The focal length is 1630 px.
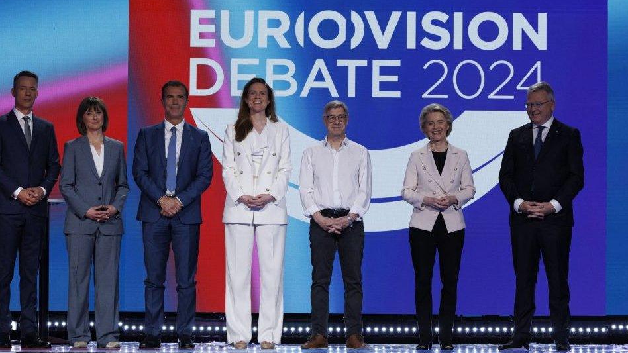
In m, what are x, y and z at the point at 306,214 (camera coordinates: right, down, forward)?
(-0.05, 0.27, 11.68)

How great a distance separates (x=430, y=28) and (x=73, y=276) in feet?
13.7

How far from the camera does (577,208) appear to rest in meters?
13.9

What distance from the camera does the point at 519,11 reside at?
46.2 ft

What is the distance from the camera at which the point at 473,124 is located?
14.1 m

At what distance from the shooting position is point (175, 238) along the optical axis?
11726 mm

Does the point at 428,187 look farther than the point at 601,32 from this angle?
No

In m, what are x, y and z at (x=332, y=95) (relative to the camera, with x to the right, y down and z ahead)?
(0.16, -0.71, 14.11)

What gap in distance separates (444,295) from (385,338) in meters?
2.20

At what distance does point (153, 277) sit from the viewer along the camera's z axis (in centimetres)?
1169

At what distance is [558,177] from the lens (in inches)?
456

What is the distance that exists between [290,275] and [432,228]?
2660mm

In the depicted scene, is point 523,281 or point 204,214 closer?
point 523,281

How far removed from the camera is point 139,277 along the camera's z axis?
1400 centimetres

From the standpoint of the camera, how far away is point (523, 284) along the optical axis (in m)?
11.7

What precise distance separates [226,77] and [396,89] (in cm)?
147

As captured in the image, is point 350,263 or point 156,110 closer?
point 350,263

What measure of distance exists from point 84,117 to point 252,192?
1357mm

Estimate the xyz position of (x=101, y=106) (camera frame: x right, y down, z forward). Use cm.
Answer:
(-156, -51, 1196)

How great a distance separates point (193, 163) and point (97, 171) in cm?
70

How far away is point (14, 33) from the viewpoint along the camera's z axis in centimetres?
1422
